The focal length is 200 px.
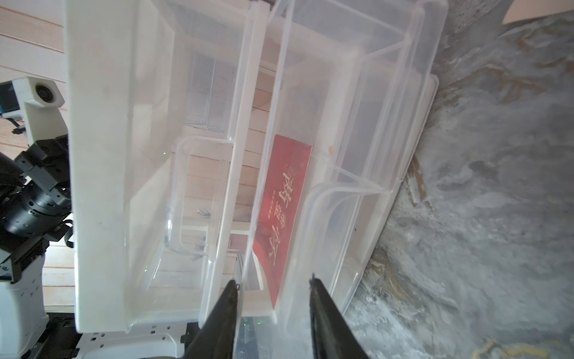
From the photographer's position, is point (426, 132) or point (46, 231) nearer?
point (426, 132)

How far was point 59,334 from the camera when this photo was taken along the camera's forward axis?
0.36 metres

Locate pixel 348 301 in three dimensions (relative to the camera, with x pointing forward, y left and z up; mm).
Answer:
(206, -75, -119)

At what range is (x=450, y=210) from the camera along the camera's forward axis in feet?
0.44

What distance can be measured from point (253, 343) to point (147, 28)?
56.3cm

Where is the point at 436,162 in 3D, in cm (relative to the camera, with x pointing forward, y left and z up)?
(14.5, -11.7, 1.0)

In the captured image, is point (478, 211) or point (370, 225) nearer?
point (478, 211)

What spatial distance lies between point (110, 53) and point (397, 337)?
25.7 centimetres

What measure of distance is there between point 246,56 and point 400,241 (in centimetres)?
17.3

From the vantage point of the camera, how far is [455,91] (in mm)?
139

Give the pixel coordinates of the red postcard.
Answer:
(282, 211)

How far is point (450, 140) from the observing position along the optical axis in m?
0.14

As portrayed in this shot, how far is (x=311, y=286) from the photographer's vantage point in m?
0.09

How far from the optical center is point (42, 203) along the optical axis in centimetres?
23.8

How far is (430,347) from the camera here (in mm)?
134

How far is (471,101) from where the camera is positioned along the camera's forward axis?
0.424 ft

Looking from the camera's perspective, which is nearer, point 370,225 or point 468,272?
point 468,272

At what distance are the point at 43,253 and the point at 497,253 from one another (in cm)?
50.9

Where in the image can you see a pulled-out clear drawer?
(372,124)
